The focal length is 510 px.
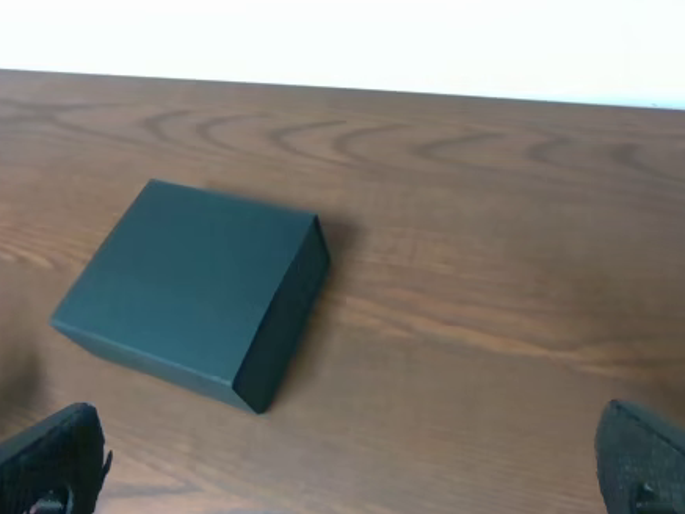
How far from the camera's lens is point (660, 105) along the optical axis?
0.60 m

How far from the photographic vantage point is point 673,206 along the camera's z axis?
0.53 m

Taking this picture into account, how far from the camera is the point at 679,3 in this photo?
51.0cm

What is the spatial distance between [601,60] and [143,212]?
0.54 meters

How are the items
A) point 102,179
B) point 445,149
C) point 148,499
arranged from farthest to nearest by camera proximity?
point 102,179 → point 445,149 → point 148,499

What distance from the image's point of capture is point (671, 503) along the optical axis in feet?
0.25

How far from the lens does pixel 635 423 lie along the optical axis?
0.08m

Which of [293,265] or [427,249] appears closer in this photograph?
[293,265]

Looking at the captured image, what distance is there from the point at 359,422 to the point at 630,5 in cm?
50.5

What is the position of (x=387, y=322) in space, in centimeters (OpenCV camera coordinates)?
(4.6, 6.5, 51.0)

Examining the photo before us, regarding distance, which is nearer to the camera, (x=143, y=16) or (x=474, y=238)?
(x=474, y=238)

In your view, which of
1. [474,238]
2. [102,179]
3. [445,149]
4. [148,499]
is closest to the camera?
[148,499]

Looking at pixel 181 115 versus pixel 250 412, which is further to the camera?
pixel 181 115

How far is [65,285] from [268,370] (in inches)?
11.91

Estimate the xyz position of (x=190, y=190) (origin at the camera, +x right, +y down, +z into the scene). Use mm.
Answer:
(-157, -69, 527)

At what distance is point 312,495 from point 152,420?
0.574 feet

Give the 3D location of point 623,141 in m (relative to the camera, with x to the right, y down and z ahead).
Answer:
(0.325, -0.133, 0.585)

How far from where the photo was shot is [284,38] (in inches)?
26.57

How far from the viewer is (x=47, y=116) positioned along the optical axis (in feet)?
2.56

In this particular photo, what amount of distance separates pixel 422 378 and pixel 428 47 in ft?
1.33

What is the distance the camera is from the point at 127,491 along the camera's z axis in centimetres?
45.9

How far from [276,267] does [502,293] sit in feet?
0.74

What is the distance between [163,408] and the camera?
1.632 ft
